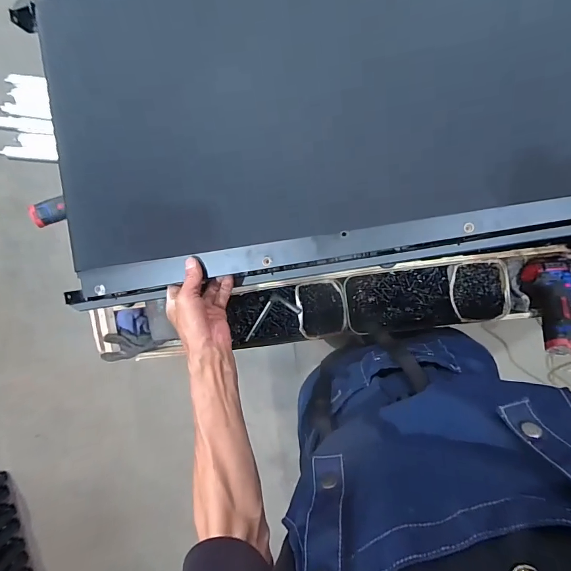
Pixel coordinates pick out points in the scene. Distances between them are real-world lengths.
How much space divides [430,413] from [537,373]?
111.9 centimetres

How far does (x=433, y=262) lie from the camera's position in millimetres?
731

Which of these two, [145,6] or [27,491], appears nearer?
[145,6]

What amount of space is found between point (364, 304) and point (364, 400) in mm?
362

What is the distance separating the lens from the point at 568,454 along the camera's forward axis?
0.268 m

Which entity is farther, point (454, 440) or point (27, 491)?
point (27, 491)

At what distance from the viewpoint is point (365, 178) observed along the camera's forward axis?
1.783ft

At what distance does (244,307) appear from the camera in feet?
2.818

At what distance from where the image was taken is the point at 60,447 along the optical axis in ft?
5.191

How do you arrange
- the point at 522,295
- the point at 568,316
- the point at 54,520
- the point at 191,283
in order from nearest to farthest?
the point at 191,283
the point at 568,316
the point at 522,295
the point at 54,520

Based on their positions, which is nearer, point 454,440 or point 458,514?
point 458,514

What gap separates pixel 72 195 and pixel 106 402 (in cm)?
125.9

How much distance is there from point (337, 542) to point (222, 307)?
1.104 feet

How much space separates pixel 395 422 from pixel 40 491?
1848mm

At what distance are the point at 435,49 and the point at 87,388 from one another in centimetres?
159.0

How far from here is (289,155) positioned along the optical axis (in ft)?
1.803

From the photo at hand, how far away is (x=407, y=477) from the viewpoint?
30.9 cm

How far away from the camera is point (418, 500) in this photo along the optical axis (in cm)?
27.8

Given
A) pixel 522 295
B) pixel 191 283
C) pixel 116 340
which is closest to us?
pixel 191 283

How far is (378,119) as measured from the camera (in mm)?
516

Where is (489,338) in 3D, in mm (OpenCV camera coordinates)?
(723, 188, 1324)

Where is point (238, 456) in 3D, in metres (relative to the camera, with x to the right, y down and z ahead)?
(-0.056, 0.202, 0.440)

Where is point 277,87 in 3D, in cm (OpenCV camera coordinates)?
(-1.1, -27.7, 52.0)
